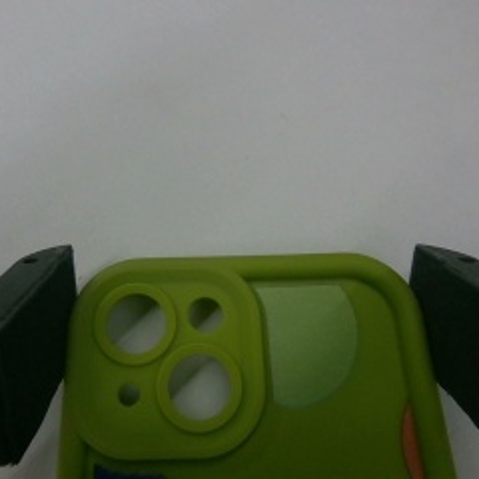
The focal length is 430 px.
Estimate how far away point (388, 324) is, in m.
0.09
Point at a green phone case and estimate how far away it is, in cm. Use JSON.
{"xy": [248, 374], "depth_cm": 8.5}
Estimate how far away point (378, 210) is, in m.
0.12
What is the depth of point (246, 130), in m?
0.13
